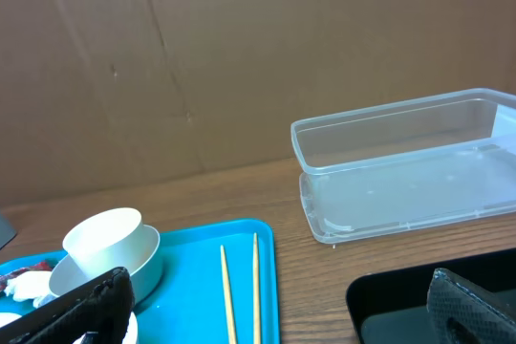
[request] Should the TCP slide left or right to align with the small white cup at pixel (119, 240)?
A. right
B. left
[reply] B
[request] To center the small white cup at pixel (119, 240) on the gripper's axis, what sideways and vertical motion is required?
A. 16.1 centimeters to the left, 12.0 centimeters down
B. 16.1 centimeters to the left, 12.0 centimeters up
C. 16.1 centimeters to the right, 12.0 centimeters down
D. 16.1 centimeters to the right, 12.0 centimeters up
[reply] A
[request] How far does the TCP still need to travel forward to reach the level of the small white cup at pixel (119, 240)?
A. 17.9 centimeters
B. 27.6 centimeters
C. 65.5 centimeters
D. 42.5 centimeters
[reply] A
